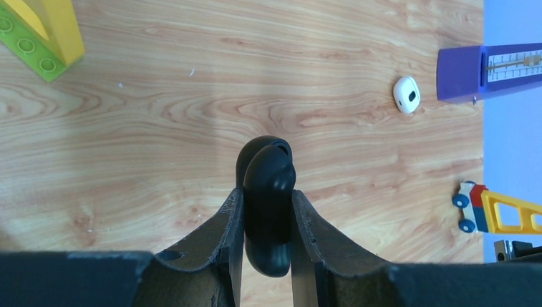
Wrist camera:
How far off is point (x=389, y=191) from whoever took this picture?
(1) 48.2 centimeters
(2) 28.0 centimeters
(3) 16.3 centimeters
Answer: 1
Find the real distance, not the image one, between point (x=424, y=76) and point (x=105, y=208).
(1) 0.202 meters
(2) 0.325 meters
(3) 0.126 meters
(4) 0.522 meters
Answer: 4
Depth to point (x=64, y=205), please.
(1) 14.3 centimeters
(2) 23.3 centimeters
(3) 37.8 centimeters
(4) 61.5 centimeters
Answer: 2
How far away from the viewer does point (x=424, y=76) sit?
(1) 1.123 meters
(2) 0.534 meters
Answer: 2
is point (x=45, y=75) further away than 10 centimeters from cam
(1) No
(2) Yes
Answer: 2
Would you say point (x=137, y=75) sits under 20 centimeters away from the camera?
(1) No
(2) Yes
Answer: 1
